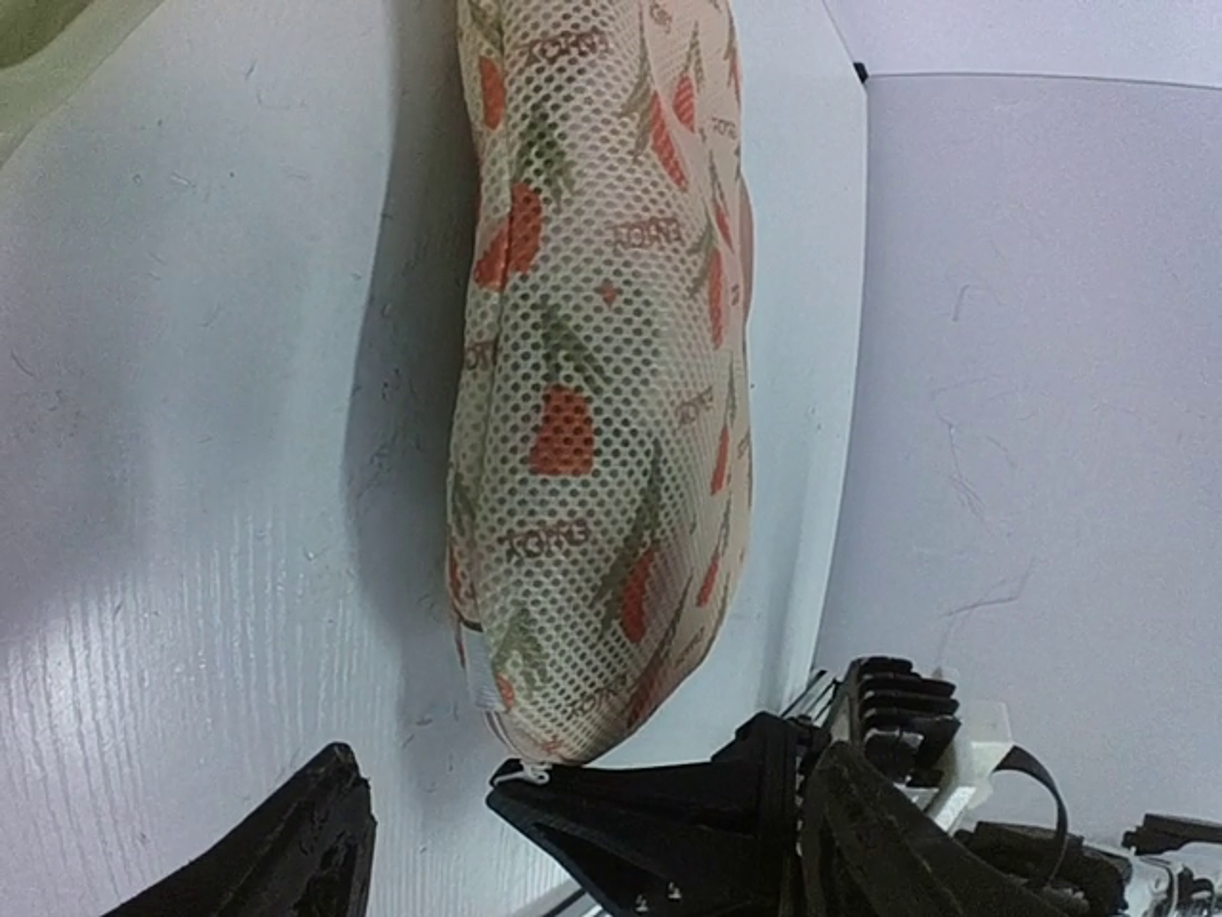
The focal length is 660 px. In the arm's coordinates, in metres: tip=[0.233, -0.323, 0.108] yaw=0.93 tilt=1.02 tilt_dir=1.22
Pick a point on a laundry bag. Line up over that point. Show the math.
Laundry bag: at (600, 449)
Where the gripper would land: (252, 613)
Error right in the picture ≈ 0.057 m
Error up in the picture ≈ 0.040 m
Picture right, in the arm's axes = (cos(yaw), sin(yaw)) = (cos(0.93), sin(0.93)) = (0.598, 0.802)
Picture up, in the arm's axes = (-sin(yaw), cos(yaw)) = (-0.802, 0.598)
Move = error right · picture right + error up · picture up = 0.057 · (0.598, 0.802) + 0.040 · (-0.802, 0.598) = (0.002, 0.070) m
New position = tip + move = (0.233, -0.323) + (0.002, 0.070) = (0.235, -0.253) m
Length of the move = √(0.002² + 0.070²) = 0.070 m
Lined up to begin with (within 0.02 m)? 0.070 ≥ 0.02, so no
